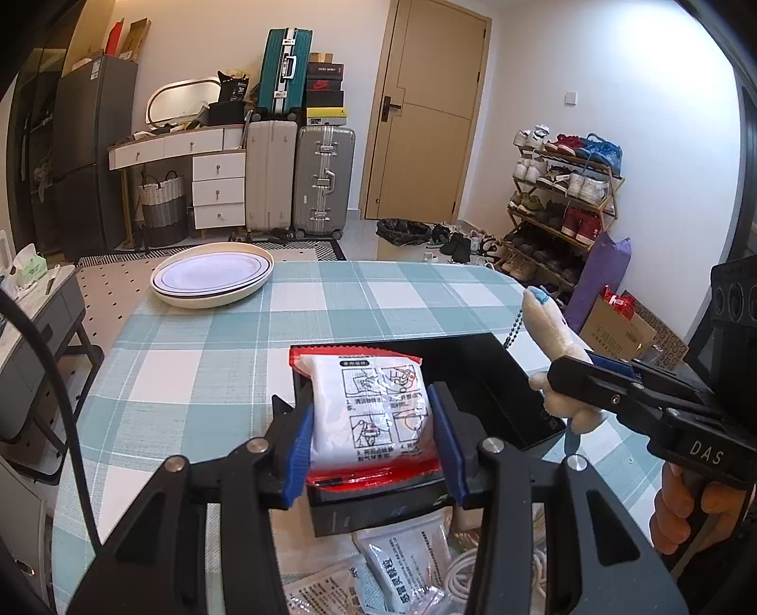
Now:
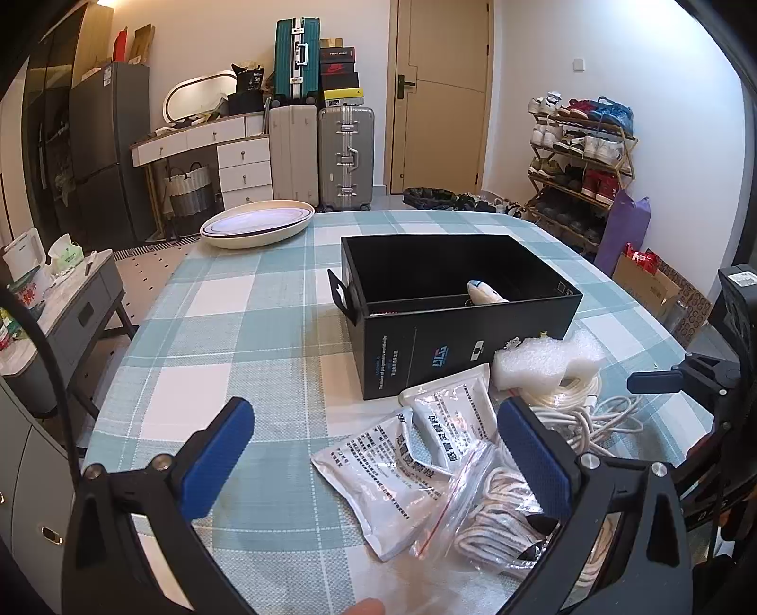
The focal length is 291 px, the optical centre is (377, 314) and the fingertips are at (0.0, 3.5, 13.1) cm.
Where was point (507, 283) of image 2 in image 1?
[485, 387]
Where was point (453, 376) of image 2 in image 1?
[412, 521]
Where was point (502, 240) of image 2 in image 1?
[484, 340]
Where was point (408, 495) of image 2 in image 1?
out of view
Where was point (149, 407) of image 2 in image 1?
[101, 509]
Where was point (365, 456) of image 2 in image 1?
[318, 600]
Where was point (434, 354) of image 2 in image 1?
[391, 511]
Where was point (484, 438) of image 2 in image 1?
[438, 582]
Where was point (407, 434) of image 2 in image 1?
[359, 588]
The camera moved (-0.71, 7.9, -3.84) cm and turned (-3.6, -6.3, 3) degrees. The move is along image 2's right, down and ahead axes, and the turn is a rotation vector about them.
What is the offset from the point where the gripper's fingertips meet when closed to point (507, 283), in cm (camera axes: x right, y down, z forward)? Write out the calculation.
Same point in image 1: (485, 387)
Lens distortion: too large to triangulate
Depth by eye ≈ 28.3 cm
Right of the camera ≈ 13.7 cm
Down from the camera ≈ -3.3 cm
Offset = (right, down, depth) - fingertips = (13.7, -3.3, 28.3) - (0.0, 3.5, 13.1) = (13.7, -6.8, 15.2) cm
Between the fingers? no
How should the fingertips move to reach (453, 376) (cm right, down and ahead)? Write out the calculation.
Same point in image 1: (412, 521)
Lens distortion: too large to triangulate
Depth by eye ≈ 19.7 cm
Right of the camera ≈ 5.4 cm
Down from the camera ≈ 4.4 cm
Offset = (right, down, depth) - fingertips = (5.4, 4.4, 19.7) - (0.0, 3.5, 13.1) = (5.4, 0.9, 6.6) cm
Between the fingers? no
